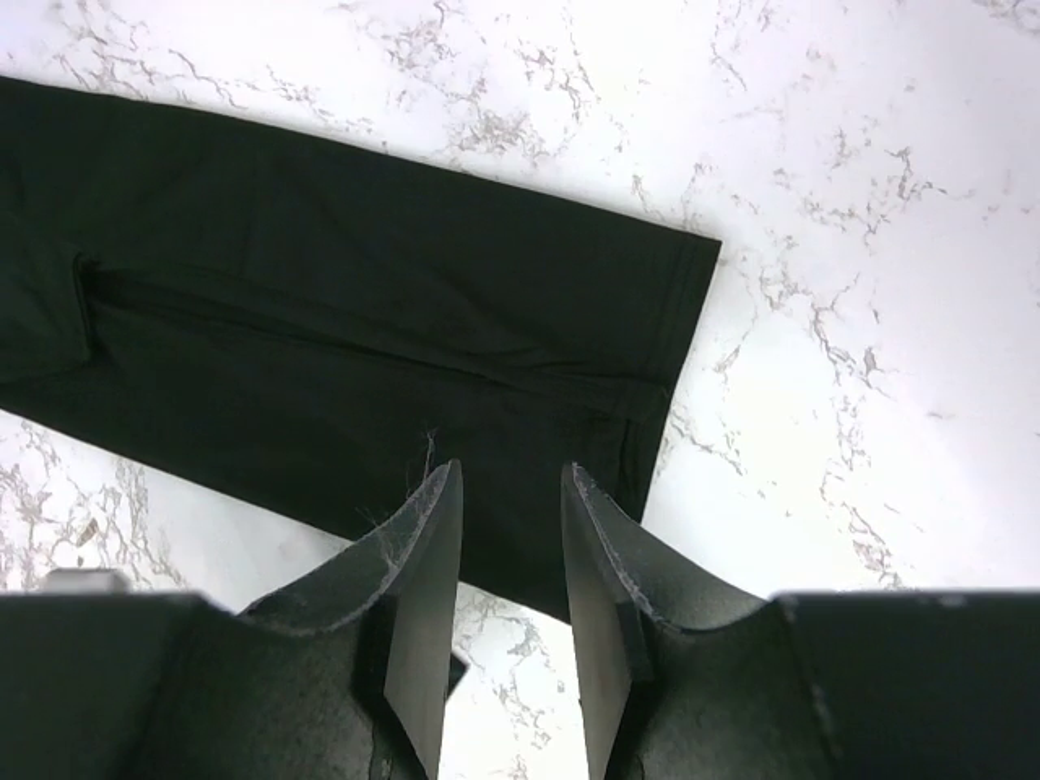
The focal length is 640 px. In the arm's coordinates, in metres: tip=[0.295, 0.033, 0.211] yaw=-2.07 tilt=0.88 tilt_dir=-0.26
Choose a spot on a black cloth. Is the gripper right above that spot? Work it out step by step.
Black cloth: pixel (283, 317)
Spot straight below the gripper: (611, 423)
Gap right in the picture: about -0.197 m
Gap up in the picture: about 0.061 m
Picture right, in the arm's axes = (cos(yaw), sin(yaw)) = (cos(-2.07), sin(-2.07)) = (-0.479, -0.878)
Picture up, in the arm's axes = (-sin(yaw), cos(yaw)) = (0.878, -0.479)
Move = gap right * picture right + gap up * picture up = -0.197 * (-0.479, -0.878) + 0.061 * (0.878, -0.479) = (0.148, 0.144) m
New position = tip + move = (0.295, 0.033) + (0.148, 0.144) = (0.443, 0.177) m
Distance to move = sqrt(0.148^2 + 0.144^2) = 0.206 m
Lined up (within 0.02 m)? 0.206 >= 0.02, so no
